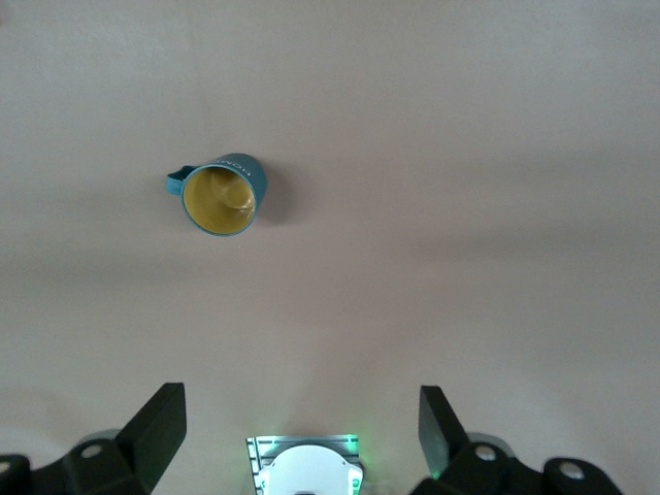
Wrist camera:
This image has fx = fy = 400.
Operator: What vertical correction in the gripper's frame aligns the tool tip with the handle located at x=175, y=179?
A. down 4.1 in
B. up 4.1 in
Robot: B
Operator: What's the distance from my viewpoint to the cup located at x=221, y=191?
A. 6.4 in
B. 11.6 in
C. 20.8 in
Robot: C
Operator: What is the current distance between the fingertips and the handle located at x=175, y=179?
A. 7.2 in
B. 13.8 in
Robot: B
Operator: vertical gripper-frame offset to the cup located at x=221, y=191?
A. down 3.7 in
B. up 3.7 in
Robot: B
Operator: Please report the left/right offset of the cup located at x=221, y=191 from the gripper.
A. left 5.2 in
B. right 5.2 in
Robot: A
